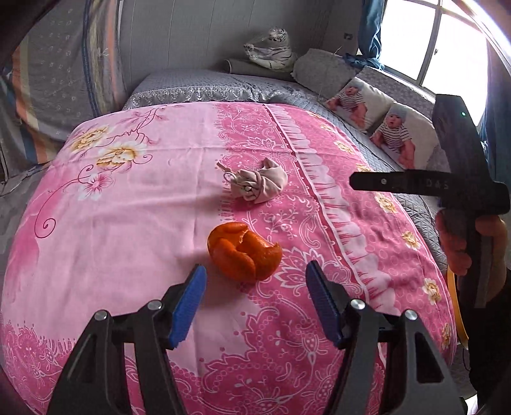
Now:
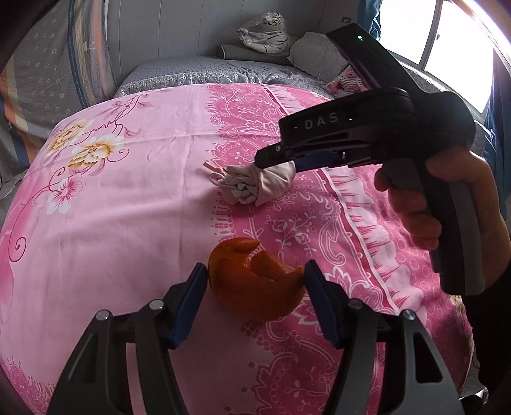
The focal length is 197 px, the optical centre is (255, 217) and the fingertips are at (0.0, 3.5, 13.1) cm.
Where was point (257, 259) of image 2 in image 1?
[244, 237]
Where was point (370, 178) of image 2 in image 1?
[348, 185]
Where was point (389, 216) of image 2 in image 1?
[363, 216]
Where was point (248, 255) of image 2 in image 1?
[239, 235]
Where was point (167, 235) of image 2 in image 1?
[184, 219]
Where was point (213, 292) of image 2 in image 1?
[212, 260]
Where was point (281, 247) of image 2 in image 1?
[269, 232]
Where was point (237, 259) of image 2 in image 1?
[230, 238]
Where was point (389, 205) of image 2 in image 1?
[363, 207]
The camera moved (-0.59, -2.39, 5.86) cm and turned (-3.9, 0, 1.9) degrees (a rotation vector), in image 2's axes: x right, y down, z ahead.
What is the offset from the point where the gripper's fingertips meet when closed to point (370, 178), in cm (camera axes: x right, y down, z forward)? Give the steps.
In image 1: (348, 185)
Lens distortion: too large to triangulate
Depth by eye ≈ 23.3 cm
Right of the camera ≈ 15.6 cm
Down from the camera ≈ -5.2 cm
From the fingertips = (right, down, depth) − fingertips = (15.6, -5.2, 23.3) − (0.0, 3.5, 13.1) = (15.6, -8.7, 10.2) cm
Would closing now pinch that exact spot? no
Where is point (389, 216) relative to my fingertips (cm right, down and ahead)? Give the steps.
In image 1: (363, 216)
Lens distortion: too large to triangulate
Depth by eye ≈ 20.2 cm
Right of the camera ≈ 16.5 cm
Down from the camera ≈ -0.1 cm
From the fingertips = (right, down, depth) − fingertips = (16.5, -0.1, 20.2) − (0.0, 3.5, 13.1) = (16.5, -3.6, 7.1) cm
Would closing now pinch that exact spot? no
